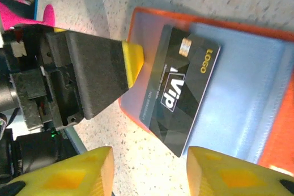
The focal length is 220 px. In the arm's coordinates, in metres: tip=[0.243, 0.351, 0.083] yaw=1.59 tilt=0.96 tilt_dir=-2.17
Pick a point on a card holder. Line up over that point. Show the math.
Card holder: at (248, 84)
Spot straight below the gripper: (228, 134)
Offset right in the picture ≈ 0.012 m
Offset up in the picture ≈ 0.030 m
Picture right, in the arm's axes = (cos(yaw), sin(yaw)) = (cos(1.59), sin(1.59)) = (-0.019, 1.000)
Picture up, in the arm's axes = (-sin(yaw), cos(yaw)) = (-1.000, -0.019)
Move = offset right × picture right + offset up × picture up = 0.012 × (-0.019, 1.000) + 0.030 × (-1.000, -0.019) = (-0.030, 0.011) m
Target = tip + move = (0.243, 0.351) + (-0.030, 0.011) = (0.213, 0.362) m
Distance to move = √((-0.030)² + 0.011²) = 0.032 m
Lined up already (within 0.02 m)? 0.032 ≥ 0.02, so no
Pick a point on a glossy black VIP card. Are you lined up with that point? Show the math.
Glossy black VIP card: at (183, 90)
Spot straight below the gripper: (228, 134)
Offset right in the picture ≈ -0.032 m
Offset up in the picture ≈ 0.026 m
Picture right, in the arm's axes = (cos(yaw), sin(yaw)) = (cos(1.59), sin(1.59)) = (-0.019, 1.000)
Picture up, in the arm's axes = (-sin(yaw), cos(yaw)) = (-1.000, -0.019)
Move = offset right × picture right + offset up × picture up = -0.032 × (-0.019, 1.000) + 0.026 × (-1.000, -0.019) = (-0.025, -0.032) m
Target = tip + move = (0.243, 0.351) + (-0.025, -0.032) = (0.218, 0.319) m
Distance to move = √((-0.025)² + (-0.032)²) = 0.041 m
Lined up (within 0.02 m)? 0.041 ≥ 0.02, so no
